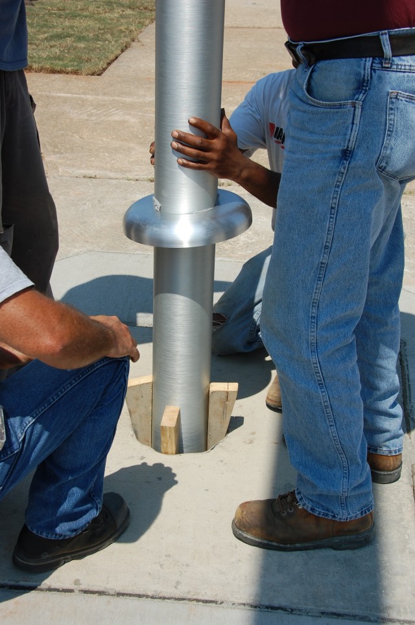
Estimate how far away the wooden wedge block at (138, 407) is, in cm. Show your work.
Edge pixels: (143, 376), (143, 445)
Actual size ≈ 23.5 cm
Apparent size = 445 - 376 = 69 px
Focal length ≈ 730 px
Depth = focal length × actual size / apparent size = 730 × 23.5 / 69 = 248.6 cm
